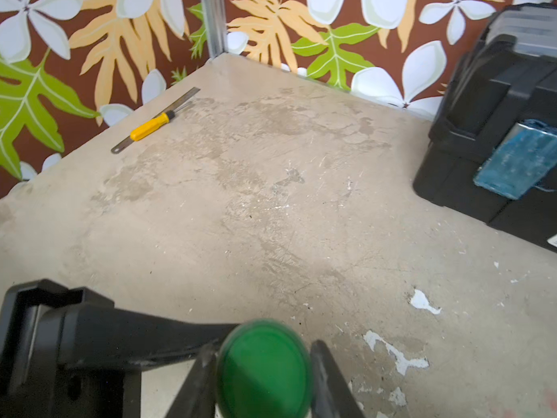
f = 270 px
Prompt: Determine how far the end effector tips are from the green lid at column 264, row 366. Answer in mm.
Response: roughly 8 mm

